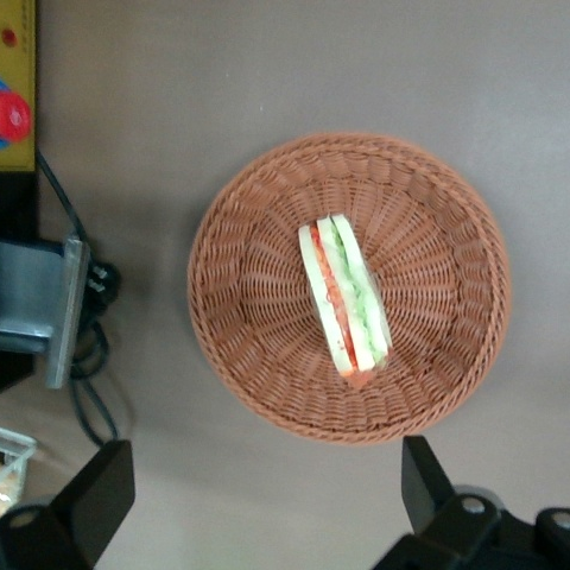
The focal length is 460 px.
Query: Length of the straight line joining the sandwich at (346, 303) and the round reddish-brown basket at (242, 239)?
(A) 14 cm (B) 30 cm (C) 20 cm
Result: (A)
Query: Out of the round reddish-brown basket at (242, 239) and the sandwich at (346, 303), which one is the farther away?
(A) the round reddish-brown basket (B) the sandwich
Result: (A)
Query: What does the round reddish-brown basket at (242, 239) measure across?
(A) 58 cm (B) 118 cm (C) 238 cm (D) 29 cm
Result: (D)
